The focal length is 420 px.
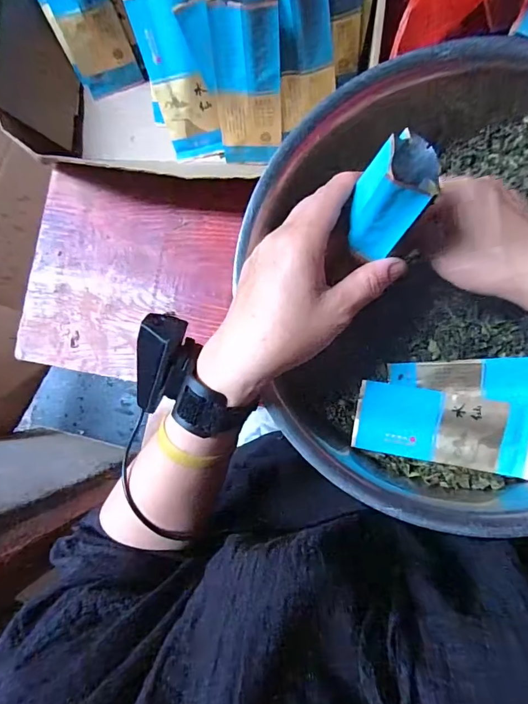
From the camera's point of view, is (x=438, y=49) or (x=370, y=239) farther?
(x=438, y=49)

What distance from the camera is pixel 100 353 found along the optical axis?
1.386ft

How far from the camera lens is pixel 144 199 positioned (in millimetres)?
425

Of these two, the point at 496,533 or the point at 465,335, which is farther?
the point at 465,335

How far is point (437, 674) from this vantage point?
21.6 cm

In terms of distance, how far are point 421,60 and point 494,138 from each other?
0.094 metres

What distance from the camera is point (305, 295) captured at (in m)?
0.250

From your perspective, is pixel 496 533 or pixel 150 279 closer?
pixel 496 533

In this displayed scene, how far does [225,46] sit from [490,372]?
12.57 inches

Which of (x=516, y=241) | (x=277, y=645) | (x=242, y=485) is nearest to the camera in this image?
(x=277, y=645)

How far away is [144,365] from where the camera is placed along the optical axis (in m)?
0.297

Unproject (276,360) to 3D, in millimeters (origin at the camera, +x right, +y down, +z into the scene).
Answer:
(7, 6, 253)

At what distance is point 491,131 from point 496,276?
0.536 feet

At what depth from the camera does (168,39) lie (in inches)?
14.07

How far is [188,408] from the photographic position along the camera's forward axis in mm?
271

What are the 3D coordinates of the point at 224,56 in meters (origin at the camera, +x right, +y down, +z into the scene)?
(-0.031, -0.230, 0.335)

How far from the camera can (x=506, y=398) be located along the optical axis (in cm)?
31.6

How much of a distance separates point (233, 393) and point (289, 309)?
0.063 metres

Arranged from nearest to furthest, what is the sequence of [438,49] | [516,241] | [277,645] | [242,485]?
1. [277,645]
2. [516,241]
3. [438,49]
4. [242,485]

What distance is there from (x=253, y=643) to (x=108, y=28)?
0.499 meters

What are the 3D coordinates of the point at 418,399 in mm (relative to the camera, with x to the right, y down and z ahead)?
(120, 37, 327)

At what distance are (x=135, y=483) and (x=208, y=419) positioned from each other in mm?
94

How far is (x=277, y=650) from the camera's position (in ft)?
0.671
